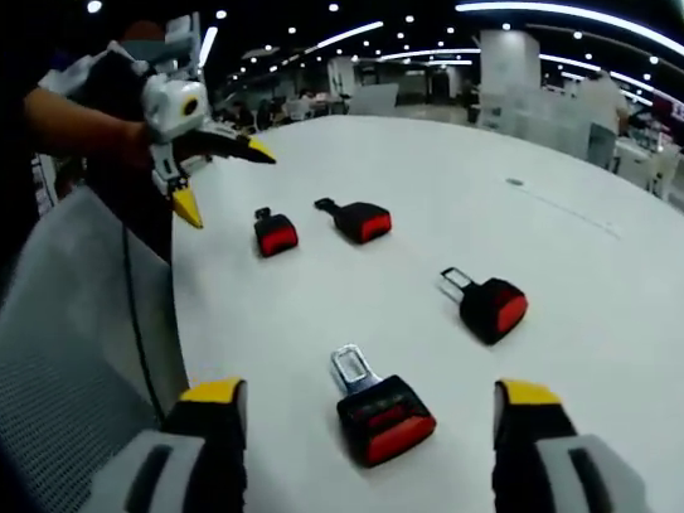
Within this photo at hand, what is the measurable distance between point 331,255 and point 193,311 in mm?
177

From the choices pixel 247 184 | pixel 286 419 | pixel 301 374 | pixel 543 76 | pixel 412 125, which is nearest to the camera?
pixel 286 419

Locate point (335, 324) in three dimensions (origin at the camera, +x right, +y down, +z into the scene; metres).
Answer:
(-0.006, 0.059, 0.227)

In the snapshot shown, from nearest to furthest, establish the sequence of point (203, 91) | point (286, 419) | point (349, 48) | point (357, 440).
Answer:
1. point (357, 440)
2. point (286, 419)
3. point (203, 91)
4. point (349, 48)

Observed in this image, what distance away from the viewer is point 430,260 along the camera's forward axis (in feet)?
0.925

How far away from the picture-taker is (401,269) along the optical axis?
276mm

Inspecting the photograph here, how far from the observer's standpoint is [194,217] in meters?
0.251

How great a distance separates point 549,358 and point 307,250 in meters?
0.287

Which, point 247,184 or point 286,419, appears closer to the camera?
point 286,419

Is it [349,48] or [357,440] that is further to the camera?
[349,48]

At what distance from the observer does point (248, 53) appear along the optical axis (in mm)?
4769

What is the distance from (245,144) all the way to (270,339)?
25.2 centimetres

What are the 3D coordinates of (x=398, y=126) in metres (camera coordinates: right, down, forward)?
(0.239, -0.568, 1.042)

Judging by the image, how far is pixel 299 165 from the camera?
66.2cm

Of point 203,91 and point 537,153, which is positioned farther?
point 537,153

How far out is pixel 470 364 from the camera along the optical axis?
0.174 meters

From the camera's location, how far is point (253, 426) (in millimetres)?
156

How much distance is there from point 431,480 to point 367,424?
0.059 metres

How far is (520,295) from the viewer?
18.2cm

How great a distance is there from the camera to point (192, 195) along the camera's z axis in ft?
0.838

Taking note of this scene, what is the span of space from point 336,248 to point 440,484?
0.877 ft

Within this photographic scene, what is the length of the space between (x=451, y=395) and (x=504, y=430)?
0.375ft

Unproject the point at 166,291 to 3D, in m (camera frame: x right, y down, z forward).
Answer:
(-0.245, 0.046, 0.310)
